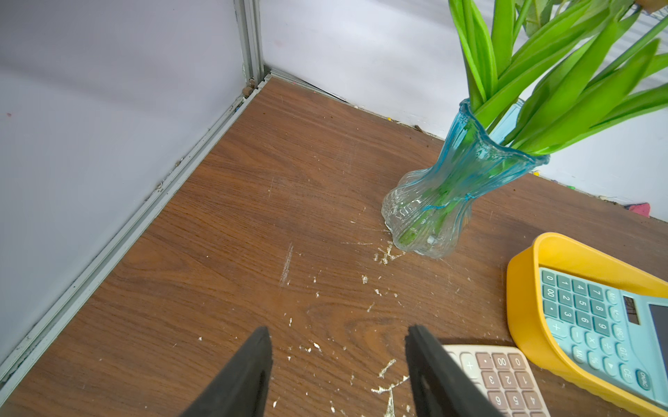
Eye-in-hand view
Input: Based on this camera view, which vertical direction (up or down) moves the gripper away from the calculator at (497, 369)?
Output: up
Input: The vase right of jaws?
Output: yes
Input: Hey, the place where the vase at (428, 204) is: how would the calculator at (497, 369) have to move to get there, in the camera's left/right, up/down and forward/back? I need it in cm. Use signs: + is left and up and forward.
Output: [7.6, 17.8, 1.1]
